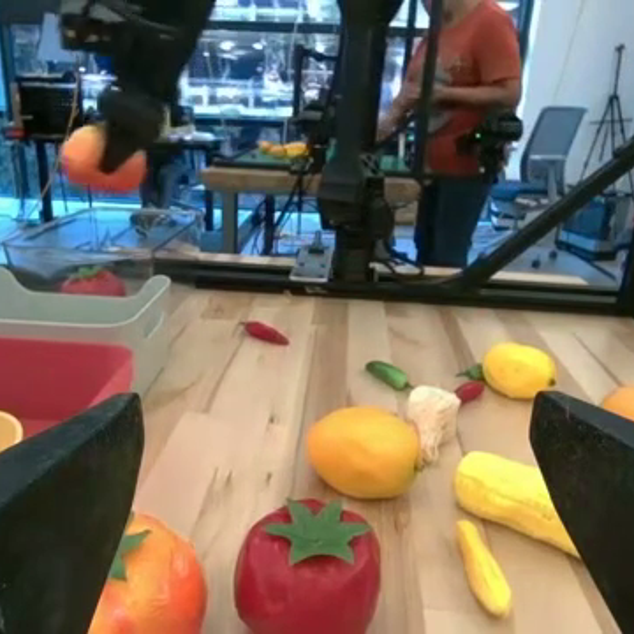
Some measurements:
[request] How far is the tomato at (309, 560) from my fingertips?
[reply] Roughly 151 millimetres.
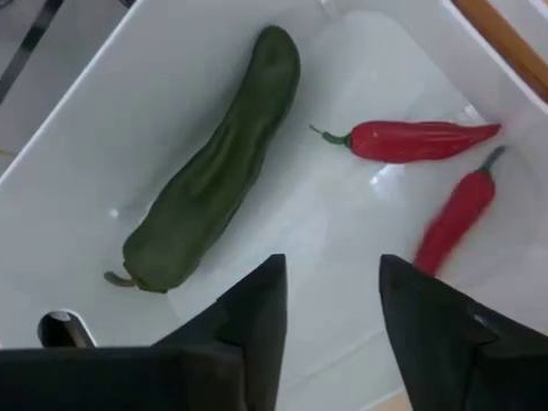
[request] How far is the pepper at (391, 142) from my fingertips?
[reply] Roughly 69 millimetres.
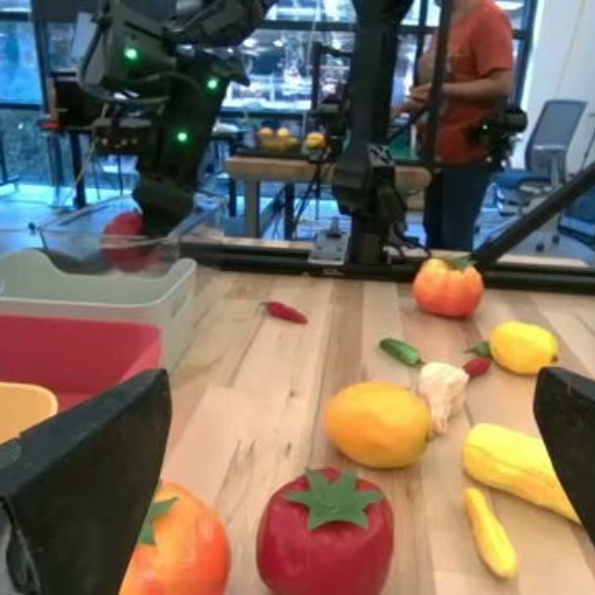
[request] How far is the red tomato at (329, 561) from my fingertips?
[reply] Roughly 152 millimetres.
